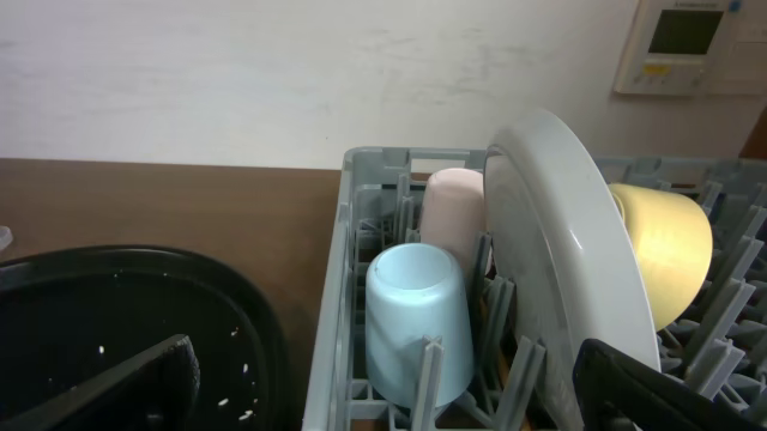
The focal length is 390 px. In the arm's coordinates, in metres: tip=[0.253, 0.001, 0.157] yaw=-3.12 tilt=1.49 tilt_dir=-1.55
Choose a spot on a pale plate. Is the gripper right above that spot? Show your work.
Pale plate: pixel (551, 240)
Spot straight below the gripper: below the image
Offset right in the image ≈ 0.066 m
Offset up in the image ≈ 0.060 m
Image right, in the arm's axes = (cos(yaw), sin(yaw)) = (cos(-3.12), sin(-3.12)) = (-1.000, -0.022)
Image up, in the arm's axes = (-sin(yaw), cos(yaw)) = (0.022, -1.000)
Move = offset right * image right + offset up * image up = 0.066 * (-1.000, -0.022) + 0.060 * (0.022, -1.000) = (-0.065, -0.061) m
Target = tip + move = (0.253, 0.001) + (-0.065, -0.061) = (0.188, -0.060) m
Length of the move = sqrt((-0.065)^2 + (-0.061)^2) = 0.089 m
Lined up (within 0.02 m)? 0.089 >= 0.02, so no
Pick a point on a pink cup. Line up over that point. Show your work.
Pink cup: pixel (453, 210)
Spot straight below the gripper: below the image
Offset right in the image ≈ 0.062 m
Offset up in the image ≈ 0.215 m
Image right, in the arm's axes = (cos(yaw), sin(yaw)) = (cos(-3.12), sin(-3.12)) = (-1.000, -0.022)
Image up, in the arm's axes = (-sin(yaw), cos(yaw)) = (0.022, -1.000)
Move = offset right * image right + offset up * image up = 0.062 * (-1.000, -0.022) + 0.215 * (0.022, -1.000) = (-0.057, -0.216) m
Target = tip + move = (0.253, 0.001) + (-0.057, -0.216) = (0.196, -0.215) m
Length of the move = sqrt((-0.057)^2 + (-0.216)^2) = 0.223 m
Lined up to begin with (within 0.02 m)? 0.223 >= 0.02, so no
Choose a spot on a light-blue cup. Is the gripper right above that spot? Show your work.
Light-blue cup: pixel (412, 313)
Spot straight below the gripper: below the image
Offset right in the image ≈ 0.020 m
Offset up in the image ≈ 0.092 m
Image right, in the arm's axes = (cos(yaw), sin(yaw)) = (cos(-3.12), sin(-3.12)) = (-1.000, -0.022)
Image up, in the arm's axes = (-sin(yaw), cos(yaw)) = (0.022, -1.000)
Move = offset right * image right + offset up * image up = 0.020 * (-1.000, -0.022) + 0.092 * (0.022, -1.000) = (-0.018, -0.092) m
Target = tip + move = (0.253, 0.001) + (-0.018, -0.092) = (0.235, -0.091) m
Length of the move = sqrt((-0.018)^2 + (-0.092)^2) = 0.094 m
Lined up (within 0.02 m)? 0.094 >= 0.02, so no
